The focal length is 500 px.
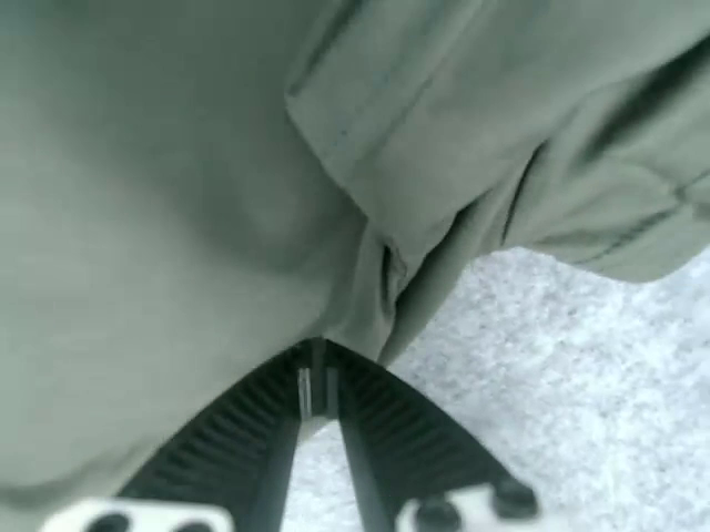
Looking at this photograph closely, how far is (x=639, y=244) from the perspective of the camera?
0.122m

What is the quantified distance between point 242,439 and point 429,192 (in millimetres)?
65

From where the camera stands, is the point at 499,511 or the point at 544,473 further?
the point at 544,473

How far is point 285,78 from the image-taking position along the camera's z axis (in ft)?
0.358

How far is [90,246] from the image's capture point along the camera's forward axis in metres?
0.124

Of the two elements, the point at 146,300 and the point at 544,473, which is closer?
the point at 146,300

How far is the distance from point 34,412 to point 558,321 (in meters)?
0.161

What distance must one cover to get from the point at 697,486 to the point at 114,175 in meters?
0.239

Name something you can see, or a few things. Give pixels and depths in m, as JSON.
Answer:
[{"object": "olive shirt", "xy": [168, 165], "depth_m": 0.116}]

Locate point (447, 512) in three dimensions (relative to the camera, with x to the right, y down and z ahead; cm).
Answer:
(1.4, 3.6, 7.4)

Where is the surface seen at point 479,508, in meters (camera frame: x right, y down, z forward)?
(0.019, 0.036, 0.074)

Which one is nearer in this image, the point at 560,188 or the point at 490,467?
the point at 490,467

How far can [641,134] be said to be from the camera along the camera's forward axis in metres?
0.105

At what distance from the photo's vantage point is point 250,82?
0.109 metres

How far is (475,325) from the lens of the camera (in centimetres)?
15.4

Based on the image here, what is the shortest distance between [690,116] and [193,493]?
0.119 m

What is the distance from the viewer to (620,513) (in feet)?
0.688

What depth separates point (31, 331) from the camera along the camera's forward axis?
13.3 cm
